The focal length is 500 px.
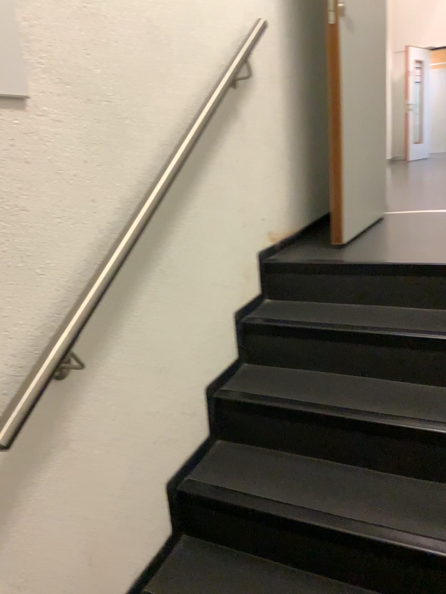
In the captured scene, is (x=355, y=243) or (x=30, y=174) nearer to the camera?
(x=30, y=174)

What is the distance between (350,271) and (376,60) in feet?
3.82

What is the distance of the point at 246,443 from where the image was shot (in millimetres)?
1642

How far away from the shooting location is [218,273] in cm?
173

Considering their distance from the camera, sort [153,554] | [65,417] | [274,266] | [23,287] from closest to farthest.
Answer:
[23,287]
[65,417]
[153,554]
[274,266]

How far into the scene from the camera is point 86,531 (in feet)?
3.74

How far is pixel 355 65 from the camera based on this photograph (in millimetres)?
2414

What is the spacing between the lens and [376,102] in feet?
7.77

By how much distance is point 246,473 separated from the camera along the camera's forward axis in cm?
151

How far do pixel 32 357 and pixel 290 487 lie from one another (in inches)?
33.9

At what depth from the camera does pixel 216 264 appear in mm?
1706

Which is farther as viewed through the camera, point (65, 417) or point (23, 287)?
point (65, 417)

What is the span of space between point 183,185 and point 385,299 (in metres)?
0.88

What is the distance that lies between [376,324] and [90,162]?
1.11 metres

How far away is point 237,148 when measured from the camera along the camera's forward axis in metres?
1.81

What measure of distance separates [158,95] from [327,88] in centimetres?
96

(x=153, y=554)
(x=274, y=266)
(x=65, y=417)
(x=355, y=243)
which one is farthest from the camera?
(x=355, y=243)

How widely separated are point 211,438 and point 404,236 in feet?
4.39

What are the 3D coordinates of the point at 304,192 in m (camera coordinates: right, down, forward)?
(0.39, -0.46, 2.33)

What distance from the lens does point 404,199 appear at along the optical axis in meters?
3.69

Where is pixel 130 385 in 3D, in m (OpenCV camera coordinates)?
(-0.23, 0.24, 1.26)

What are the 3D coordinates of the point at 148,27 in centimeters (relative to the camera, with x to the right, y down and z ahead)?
(-18, -64, 122)

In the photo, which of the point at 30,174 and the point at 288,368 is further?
the point at 288,368
